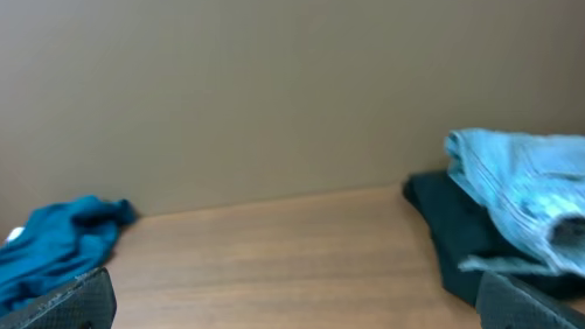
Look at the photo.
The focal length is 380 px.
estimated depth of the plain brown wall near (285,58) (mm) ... 573
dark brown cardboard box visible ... No.
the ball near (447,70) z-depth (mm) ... Not in frame.
